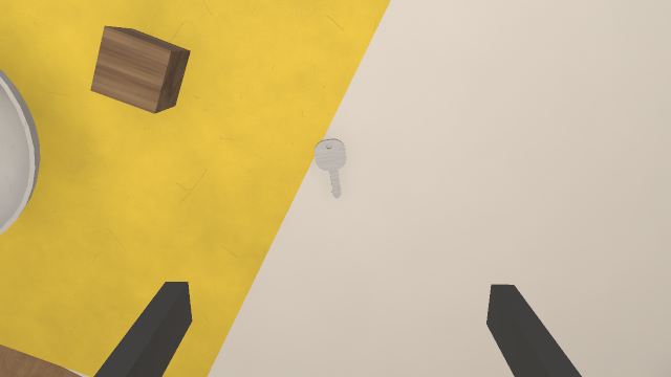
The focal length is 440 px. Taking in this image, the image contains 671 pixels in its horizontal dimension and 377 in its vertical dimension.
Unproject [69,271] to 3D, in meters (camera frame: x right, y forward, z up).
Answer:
(-0.211, 0.352, -0.066)

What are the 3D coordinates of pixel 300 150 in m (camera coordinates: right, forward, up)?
(-0.026, 0.326, 0.028)

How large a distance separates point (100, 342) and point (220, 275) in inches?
4.81

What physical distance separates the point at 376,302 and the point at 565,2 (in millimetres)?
259

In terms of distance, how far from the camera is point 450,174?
0.334 metres

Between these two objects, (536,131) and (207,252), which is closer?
(536,131)

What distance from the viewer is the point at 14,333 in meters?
0.368

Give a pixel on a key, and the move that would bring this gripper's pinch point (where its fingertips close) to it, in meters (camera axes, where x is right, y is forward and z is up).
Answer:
(331, 160), offset (-0.004, 0.200, 0.052)

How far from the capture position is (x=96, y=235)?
34.3cm

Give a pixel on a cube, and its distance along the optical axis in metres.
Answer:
[138, 69], 0.269 metres

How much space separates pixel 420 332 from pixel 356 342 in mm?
55

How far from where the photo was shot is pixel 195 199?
1.103 ft

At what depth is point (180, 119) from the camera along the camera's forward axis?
31.8 cm

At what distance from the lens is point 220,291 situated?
14.18 inches

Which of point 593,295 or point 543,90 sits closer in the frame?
point 543,90

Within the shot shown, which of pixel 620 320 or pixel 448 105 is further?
pixel 620 320

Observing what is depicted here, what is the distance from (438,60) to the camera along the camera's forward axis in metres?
0.309

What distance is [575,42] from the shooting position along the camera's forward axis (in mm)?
307

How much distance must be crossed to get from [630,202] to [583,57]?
0.398 feet
